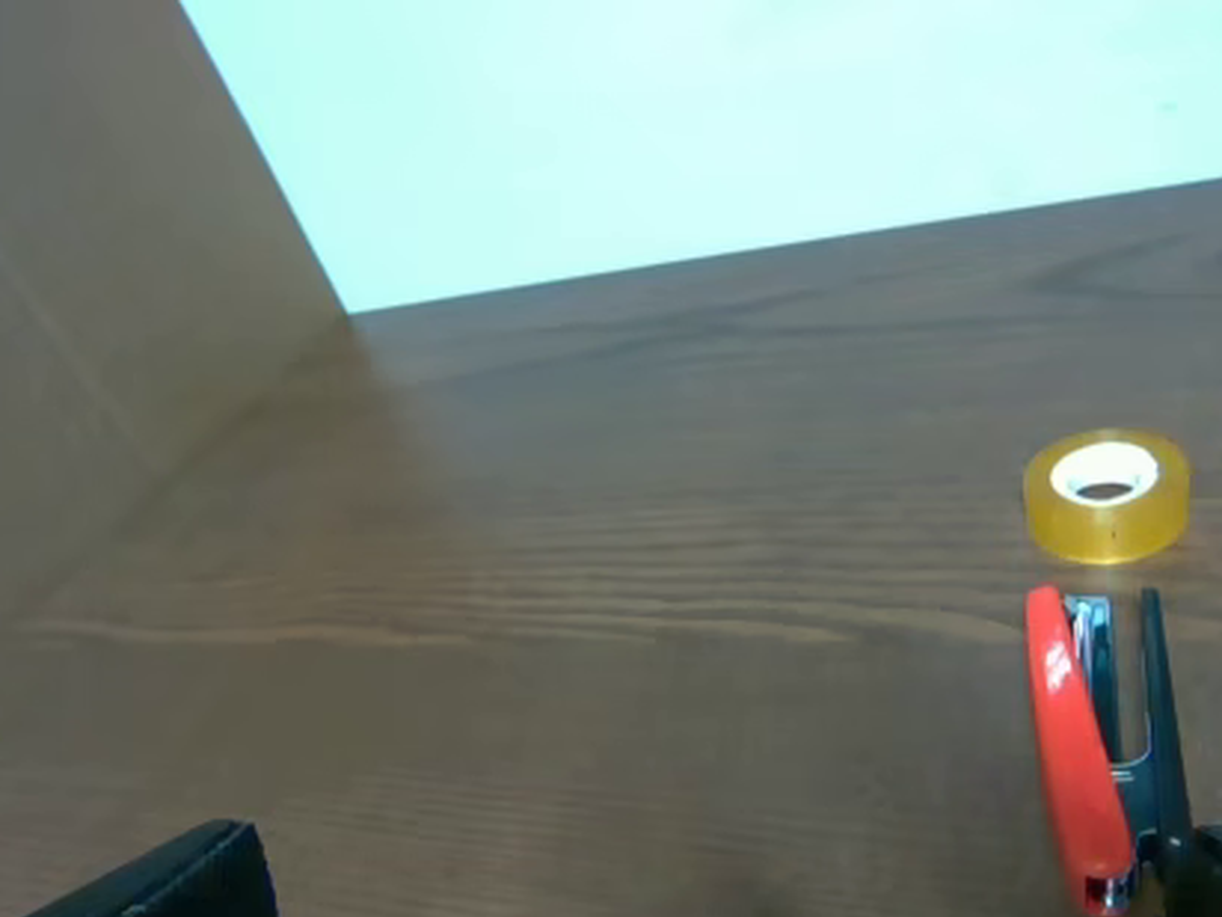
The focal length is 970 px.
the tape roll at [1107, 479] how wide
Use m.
0.053 m
